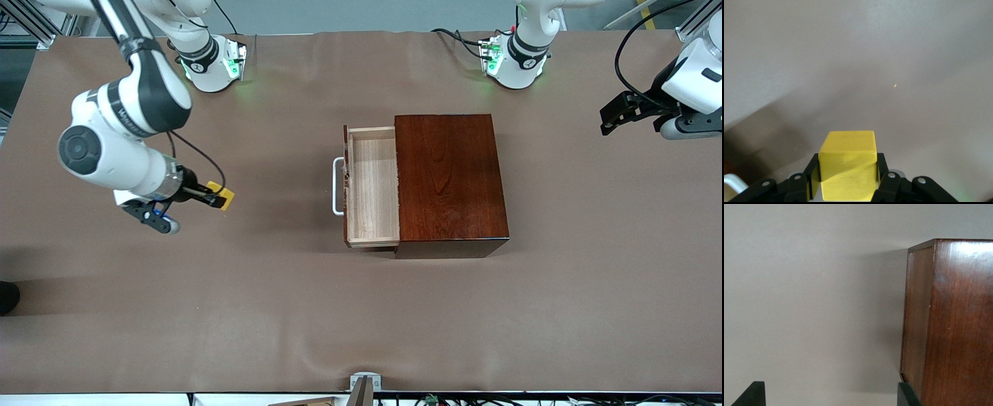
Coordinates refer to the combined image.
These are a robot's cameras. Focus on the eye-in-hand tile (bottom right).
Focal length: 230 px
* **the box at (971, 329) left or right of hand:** Right
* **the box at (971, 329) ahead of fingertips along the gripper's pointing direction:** 23.0 cm
